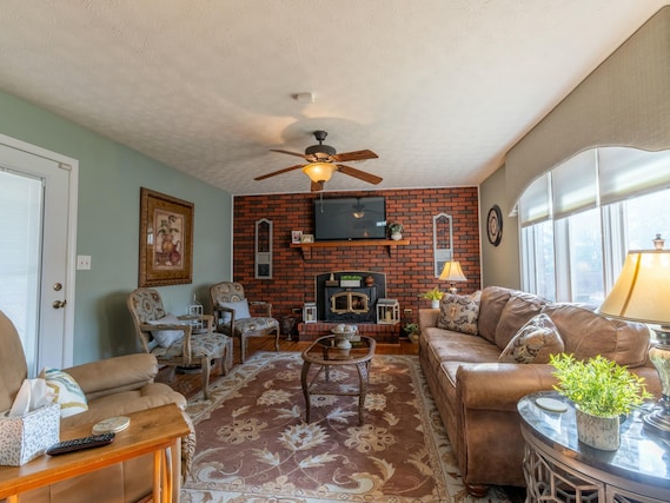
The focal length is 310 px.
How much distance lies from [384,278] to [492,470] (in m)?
3.56

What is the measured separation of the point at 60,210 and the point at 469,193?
498cm

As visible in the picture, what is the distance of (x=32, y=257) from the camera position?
95.2 inches

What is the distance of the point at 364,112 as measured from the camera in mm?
2414

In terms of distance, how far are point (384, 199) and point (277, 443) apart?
3.79 m

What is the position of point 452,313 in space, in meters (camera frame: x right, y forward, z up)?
(1.28, 3.25, -0.68)

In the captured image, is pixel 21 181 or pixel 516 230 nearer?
pixel 21 181

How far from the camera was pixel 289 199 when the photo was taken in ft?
17.4

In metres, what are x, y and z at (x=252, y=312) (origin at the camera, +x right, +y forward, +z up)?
(-1.38, 5.21, -1.04)

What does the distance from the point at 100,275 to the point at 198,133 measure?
1.61 m

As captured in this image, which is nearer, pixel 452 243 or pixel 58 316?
pixel 58 316

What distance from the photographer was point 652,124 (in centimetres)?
146

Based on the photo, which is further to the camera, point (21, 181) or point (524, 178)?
point (524, 178)

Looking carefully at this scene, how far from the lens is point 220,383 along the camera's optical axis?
10.2 ft

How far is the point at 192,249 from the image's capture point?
168 inches

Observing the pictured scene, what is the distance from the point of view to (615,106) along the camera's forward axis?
1704mm

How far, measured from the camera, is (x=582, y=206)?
2346 mm

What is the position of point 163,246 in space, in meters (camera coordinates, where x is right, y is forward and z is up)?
(-2.04, 3.73, 0.06)

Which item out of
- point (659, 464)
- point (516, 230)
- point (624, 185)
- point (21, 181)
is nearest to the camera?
point (659, 464)

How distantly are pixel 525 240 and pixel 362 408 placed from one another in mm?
2612

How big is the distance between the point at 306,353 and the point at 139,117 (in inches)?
93.5

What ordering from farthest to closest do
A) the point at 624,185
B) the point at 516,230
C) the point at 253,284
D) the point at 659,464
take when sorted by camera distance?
the point at 253,284 → the point at 516,230 → the point at 624,185 → the point at 659,464

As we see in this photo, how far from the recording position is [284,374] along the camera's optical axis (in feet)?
10.9
